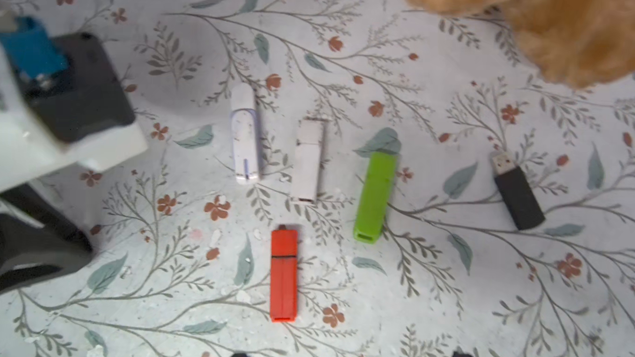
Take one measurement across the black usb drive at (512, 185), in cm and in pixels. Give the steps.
Physical size ~ 5.4 cm
Edge pixels: (496, 150), (532, 227)
Size in the image = sqrt((532 - 496)**2 + (227 - 150)**2) = 85 px
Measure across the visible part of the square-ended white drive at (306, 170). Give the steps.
Physical size ~ 5.3 cm
Edge pixels: (303, 200), (312, 119)
Size in the image = sqrt((312 - 303)**2 + (200 - 119)**2) = 81 px
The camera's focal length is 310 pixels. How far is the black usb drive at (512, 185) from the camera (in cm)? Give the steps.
Distance from the camera = focal length * physical size / size in the image = 310 * 5.4 / 85 = 19.7 cm
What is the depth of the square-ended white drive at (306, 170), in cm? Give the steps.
Distance from the camera = focal length * physical size / size in the image = 310 * 5.3 / 81 = 20.3 cm
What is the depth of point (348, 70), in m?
0.232
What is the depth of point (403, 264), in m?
0.214
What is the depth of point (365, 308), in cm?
21.0
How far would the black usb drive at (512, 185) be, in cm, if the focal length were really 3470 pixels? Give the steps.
Distance from the camera = focal length * physical size / size in the image = 3470 * 5.4 / 85 = 220.4 cm
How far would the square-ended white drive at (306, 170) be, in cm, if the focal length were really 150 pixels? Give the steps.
Distance from the camera = focal length * physical size / size in the image = 150 * 5.3 / 81 = 9.8 cm
